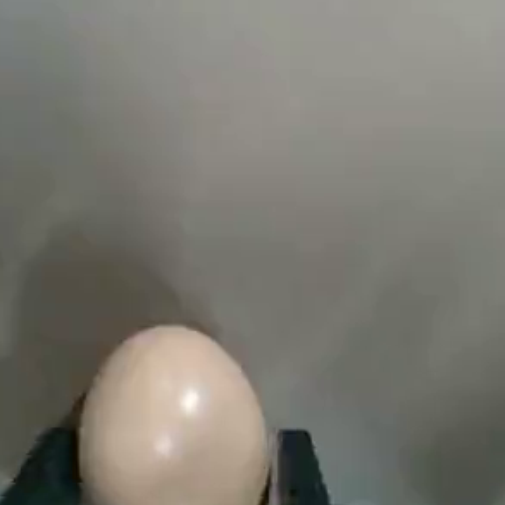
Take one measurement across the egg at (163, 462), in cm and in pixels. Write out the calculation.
True span ≈ 4.0 cm
Edge pixels: (80, 462), (268, 462)
Span in pixels = 268 - 80 = 188 px
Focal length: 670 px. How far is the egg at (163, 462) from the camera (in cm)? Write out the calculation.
Distance from the camera = focal length × true span / span in pixels = 670 × 4.0 / 188 = 14.3 cm
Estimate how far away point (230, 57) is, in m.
0.155
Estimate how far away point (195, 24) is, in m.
0.151
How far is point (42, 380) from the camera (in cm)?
15.0
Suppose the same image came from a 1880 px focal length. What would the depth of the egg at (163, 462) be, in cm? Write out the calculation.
Distance from the camera = focal length × true span / span in pixels = 1880 × 4.0 / 188 = 40.0 cm
